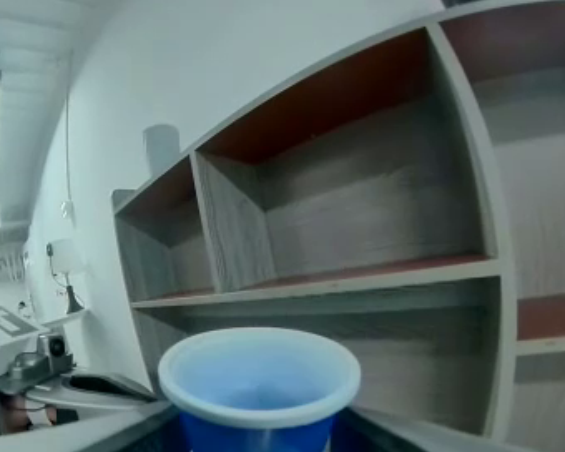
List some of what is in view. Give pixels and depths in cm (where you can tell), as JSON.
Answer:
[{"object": "cup", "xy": [261, 426], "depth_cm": 4.9}, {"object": "grey shelf", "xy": [393, 270]}]

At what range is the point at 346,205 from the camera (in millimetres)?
360

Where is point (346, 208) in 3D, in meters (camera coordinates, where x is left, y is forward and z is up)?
(-0.091, 0.360, 0.026)

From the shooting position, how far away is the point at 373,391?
319mm

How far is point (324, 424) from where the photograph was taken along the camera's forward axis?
2.36 inches

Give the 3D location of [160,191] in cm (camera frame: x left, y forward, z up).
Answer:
(23.0, 45.1, 7.1)

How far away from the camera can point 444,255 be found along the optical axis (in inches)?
11.29

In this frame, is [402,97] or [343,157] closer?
[402,97]

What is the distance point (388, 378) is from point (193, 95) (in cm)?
67.7

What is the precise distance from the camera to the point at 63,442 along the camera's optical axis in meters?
0.031

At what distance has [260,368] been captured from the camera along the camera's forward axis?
94 millimetres

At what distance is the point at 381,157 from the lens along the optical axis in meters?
0.334

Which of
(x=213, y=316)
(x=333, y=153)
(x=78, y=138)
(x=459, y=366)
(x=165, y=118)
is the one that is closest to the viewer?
(x=459, y=366)

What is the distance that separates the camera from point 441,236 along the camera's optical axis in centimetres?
29.0

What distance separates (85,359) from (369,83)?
206.9cm

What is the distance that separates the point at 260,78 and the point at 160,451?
519 millimetres

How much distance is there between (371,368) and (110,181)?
100.1 cm

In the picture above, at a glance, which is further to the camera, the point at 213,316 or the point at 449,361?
the point at 213,316
